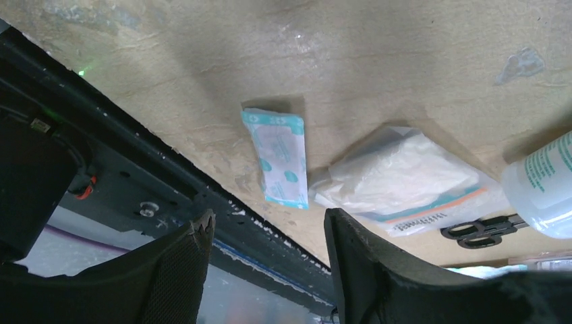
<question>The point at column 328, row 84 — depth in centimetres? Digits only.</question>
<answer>13.3</answer>
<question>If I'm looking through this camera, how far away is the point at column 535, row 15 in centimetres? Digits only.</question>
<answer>10.3</answer>
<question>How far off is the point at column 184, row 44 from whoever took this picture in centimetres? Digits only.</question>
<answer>12.0</answer>
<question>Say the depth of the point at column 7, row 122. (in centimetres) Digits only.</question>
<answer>12.9</answer>
